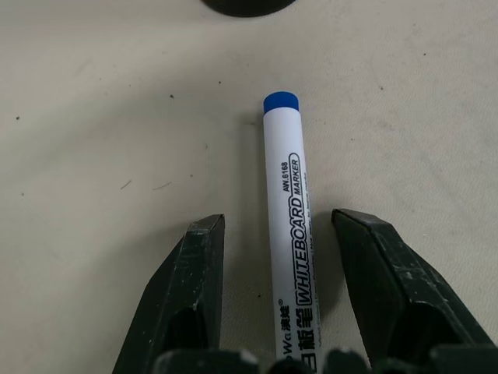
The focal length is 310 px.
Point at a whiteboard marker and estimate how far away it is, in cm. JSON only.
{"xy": [285, 226], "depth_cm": 9.6}
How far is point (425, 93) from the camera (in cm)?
12.2
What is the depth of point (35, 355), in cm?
10.5
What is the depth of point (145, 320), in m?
0.062
